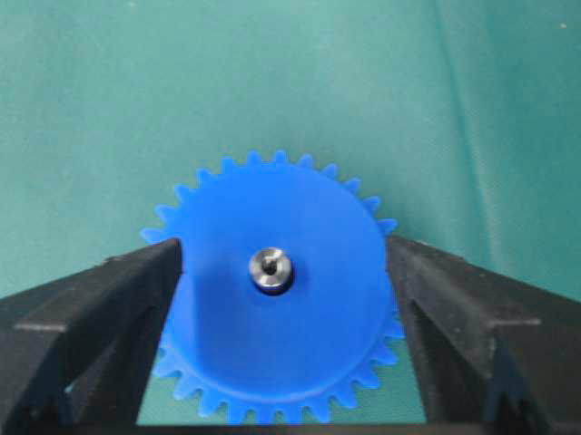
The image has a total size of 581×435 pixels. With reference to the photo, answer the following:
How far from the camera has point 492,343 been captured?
0.089 m

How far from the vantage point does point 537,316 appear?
93 millimetres

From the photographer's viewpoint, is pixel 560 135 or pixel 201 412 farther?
pixel 560 135

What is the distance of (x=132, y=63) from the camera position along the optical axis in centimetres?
22.9

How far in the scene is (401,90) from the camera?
0.230 meters

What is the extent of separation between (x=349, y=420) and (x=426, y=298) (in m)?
0.096

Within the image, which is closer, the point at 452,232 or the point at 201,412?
the point at 201,412

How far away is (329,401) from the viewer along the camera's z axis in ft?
0.602

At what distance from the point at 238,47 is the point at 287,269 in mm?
106

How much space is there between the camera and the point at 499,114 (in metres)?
0.229

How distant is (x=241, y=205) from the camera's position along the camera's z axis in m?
0.179

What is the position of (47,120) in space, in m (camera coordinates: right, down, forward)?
(-0.090, -0.040, 0.222)

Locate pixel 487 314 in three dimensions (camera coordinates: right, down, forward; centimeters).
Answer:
(3.2, 1.4, 9.4)

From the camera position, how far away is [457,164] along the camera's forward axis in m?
0.223

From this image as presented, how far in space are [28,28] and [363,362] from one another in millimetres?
179

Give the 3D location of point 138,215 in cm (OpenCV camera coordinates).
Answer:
(-5.4, -0.4, 21.4)

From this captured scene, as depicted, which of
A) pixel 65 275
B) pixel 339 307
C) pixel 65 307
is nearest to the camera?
pixel 65 307

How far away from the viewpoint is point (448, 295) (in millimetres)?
108

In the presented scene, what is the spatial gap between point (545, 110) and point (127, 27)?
6.57 inches

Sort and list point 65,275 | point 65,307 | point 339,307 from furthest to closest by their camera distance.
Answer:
1. point 65,275
2. point 339,307
3. point 65,307

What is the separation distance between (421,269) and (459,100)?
125 mm

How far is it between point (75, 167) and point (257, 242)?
0.085 metres
